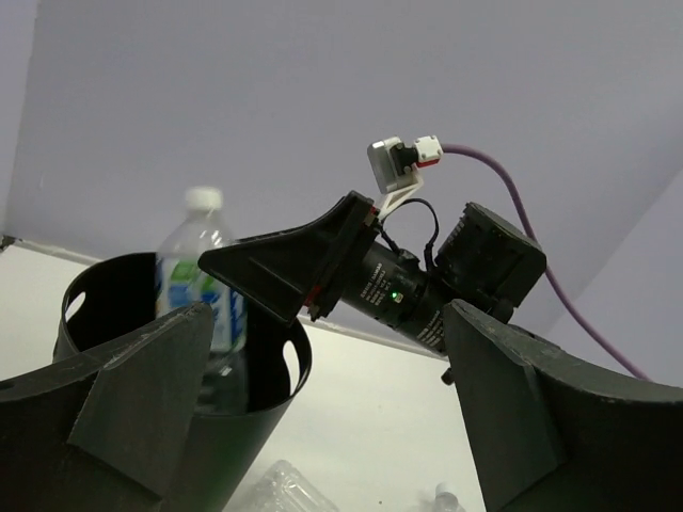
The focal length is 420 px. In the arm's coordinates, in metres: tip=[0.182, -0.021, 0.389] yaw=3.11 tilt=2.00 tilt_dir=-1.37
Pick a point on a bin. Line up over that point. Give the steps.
Bin: pixel (239, 427)
Where the gripper would land: below the picture
Gap right in the picture ≈ 0.002 m
Gap up in the picture ≈ 0.082 m
Picture right, in the arm's axes = (cos(yaw), sin(yaw)) = (cos(3.11), sin(3.11)) = (-1.000, 0.032)
Picture up, in the arm's axes = (-sin(yaw), cos(yaw)) = (-0.032, -1.000)
Move = gap right × picture right + gap up × picture up = 0.002 × (-1.000, 0.032) + 0.082 × (-0.032, -1.000) = (-0.005, -0.082) m
New position = tip + move = (0.182, -0.021) + (-0.005, -0.082) = (0.177, -0.103) m
Length of the move = √((-0.005)² + (-0.082)²) = 0.082 m
Lined up before the move (within 0.02 m)? 0.082 ≥ 0.02, so no
